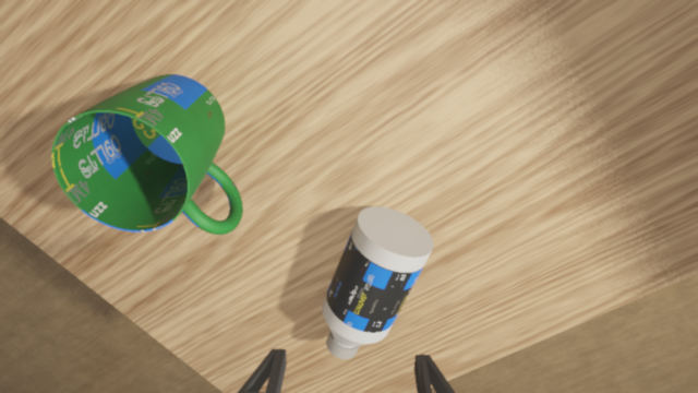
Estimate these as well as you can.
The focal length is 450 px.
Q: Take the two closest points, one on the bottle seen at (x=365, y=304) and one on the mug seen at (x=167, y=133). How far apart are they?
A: 3in
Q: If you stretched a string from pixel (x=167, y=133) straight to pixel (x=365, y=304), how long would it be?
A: 8in
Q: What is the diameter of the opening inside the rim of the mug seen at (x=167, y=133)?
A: 3in
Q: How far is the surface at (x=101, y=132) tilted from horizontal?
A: 87 deg
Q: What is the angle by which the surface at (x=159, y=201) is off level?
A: 88 deg
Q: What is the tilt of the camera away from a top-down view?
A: 29 deg
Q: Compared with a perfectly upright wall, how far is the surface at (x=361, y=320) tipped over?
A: 84 deg
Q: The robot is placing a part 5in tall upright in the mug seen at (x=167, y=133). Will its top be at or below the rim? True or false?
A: False
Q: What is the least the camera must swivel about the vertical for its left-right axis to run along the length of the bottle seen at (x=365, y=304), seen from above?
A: 71 deg
